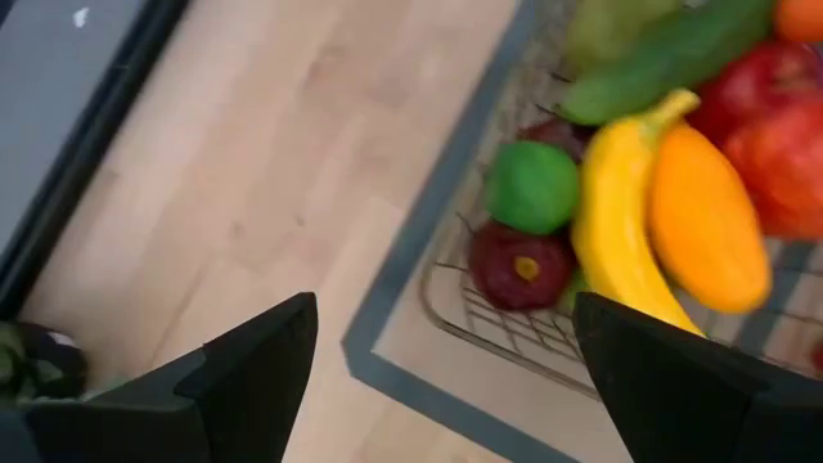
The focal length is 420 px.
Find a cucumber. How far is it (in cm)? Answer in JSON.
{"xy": [682, 53], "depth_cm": 22.8}
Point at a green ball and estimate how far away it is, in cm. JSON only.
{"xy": [533, 181], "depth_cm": 20.6}
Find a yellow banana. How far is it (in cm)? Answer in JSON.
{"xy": [610, 239], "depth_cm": 21.9}
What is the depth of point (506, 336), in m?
0.328
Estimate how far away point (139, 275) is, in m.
0.336
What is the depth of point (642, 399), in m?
0.082
